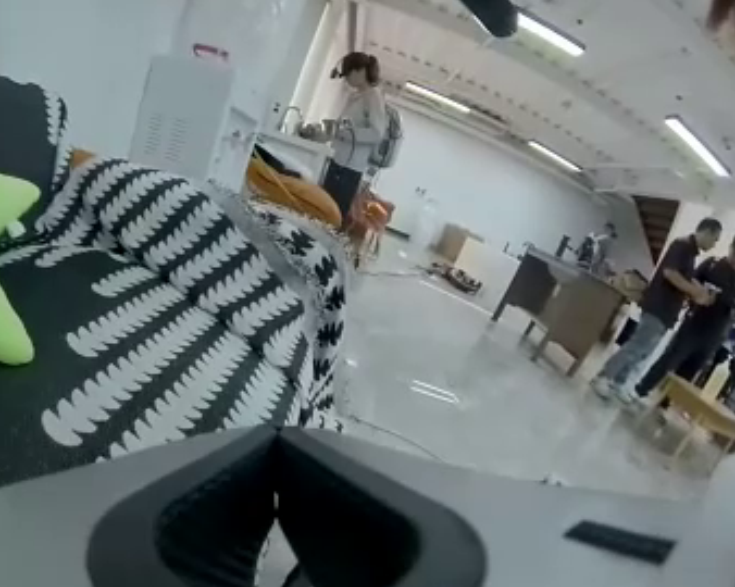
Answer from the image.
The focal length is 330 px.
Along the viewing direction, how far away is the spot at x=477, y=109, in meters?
4.978
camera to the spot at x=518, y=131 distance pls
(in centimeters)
507.5
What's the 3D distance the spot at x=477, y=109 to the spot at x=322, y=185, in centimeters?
413.3
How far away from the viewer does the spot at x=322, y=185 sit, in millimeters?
2189
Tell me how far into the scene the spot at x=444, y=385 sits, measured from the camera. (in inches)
59.2
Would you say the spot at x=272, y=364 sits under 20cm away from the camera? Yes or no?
no
